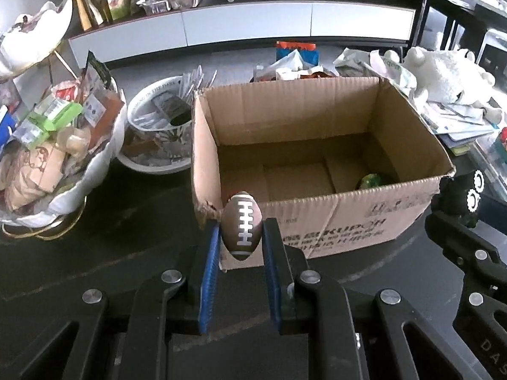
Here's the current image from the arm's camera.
Query: Which has the lower depth value, the small brown toy football at (241, 225) or the open cardboard box at (325, 225)? Tell me briefly.
Result: The nearer one is the small brown toy football.
Query: Which is further into the scene, the white bowl at (159, 128) or the TV console at (240, 21)? Tell me briefly.
Result: the TV console
Query: What's the actual width across the small brown toy football at (241, 225) in cm? Round it. Tell me briefly.
Result: Best guess: 2 cm.
